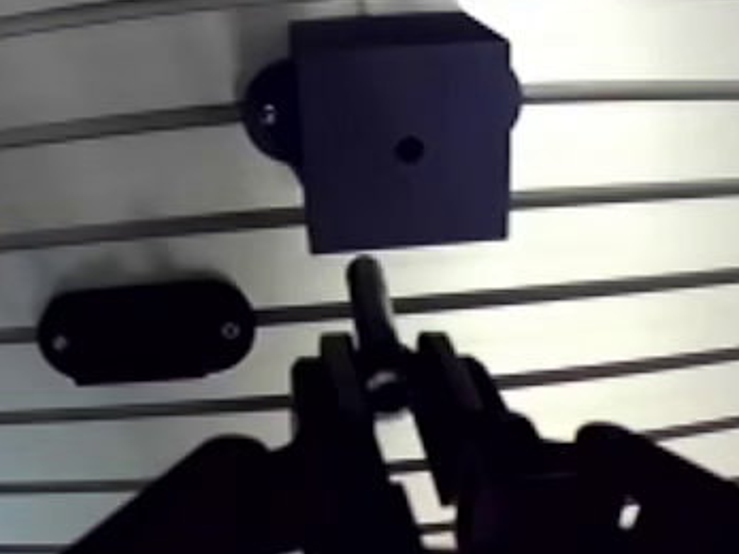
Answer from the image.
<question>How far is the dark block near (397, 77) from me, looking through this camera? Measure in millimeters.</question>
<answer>about 270 mm</answer>
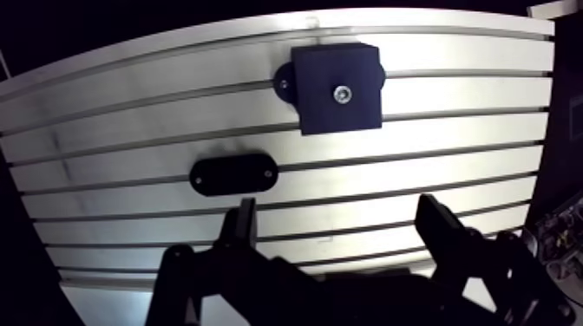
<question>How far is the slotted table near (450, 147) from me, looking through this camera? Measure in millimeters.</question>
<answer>about 374 mm</answer>
